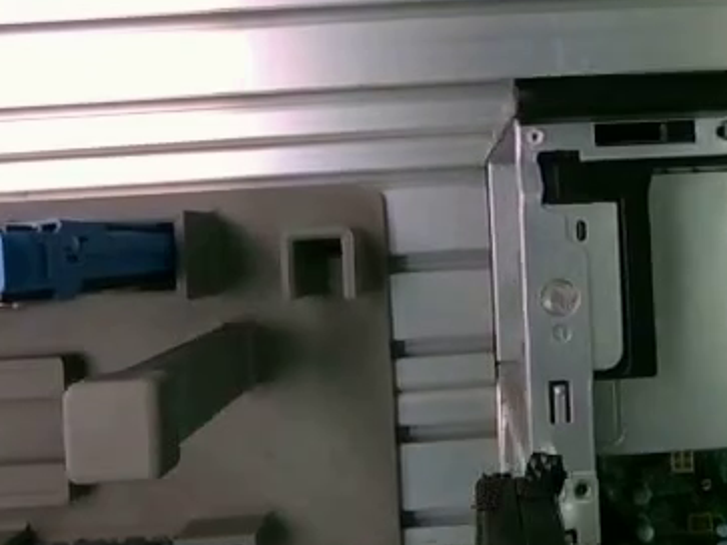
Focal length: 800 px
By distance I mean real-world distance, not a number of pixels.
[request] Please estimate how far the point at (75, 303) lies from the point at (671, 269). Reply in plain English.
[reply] Roughly 10.8 inches in a straight line.
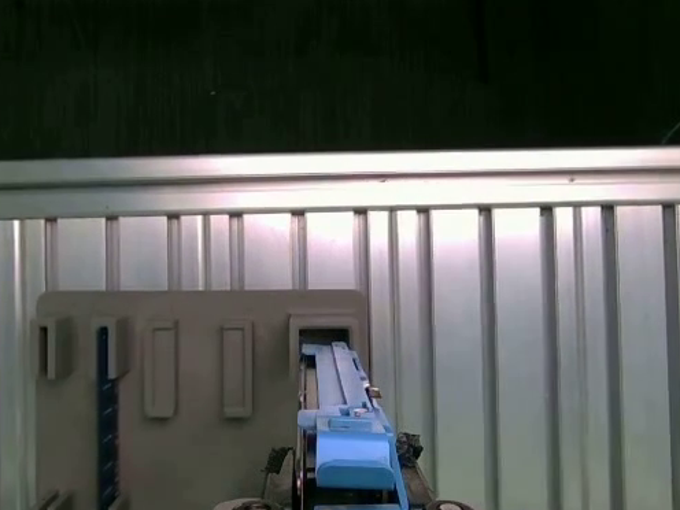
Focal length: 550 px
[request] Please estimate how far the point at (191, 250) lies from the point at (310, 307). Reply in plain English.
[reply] Roughly 3.3 inches in a straight line.
